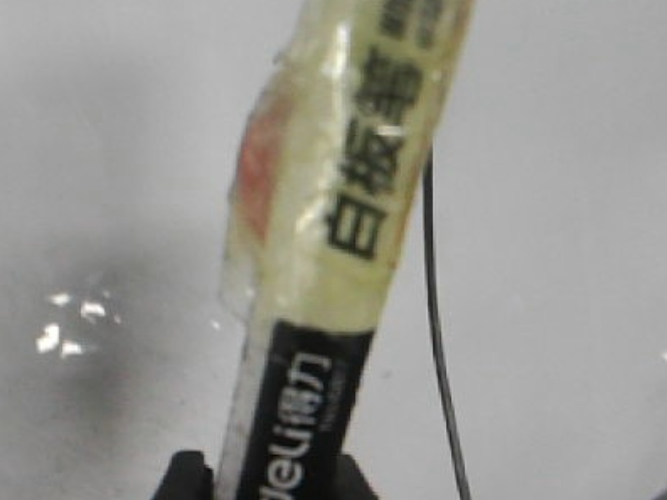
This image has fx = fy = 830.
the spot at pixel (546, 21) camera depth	23 cm.
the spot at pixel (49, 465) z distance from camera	15 cm.
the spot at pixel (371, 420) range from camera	20 cm.
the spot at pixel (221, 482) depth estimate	11 cm.
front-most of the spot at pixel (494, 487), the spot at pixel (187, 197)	The spot at pixel (187, 197).
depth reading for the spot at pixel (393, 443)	20 cm.
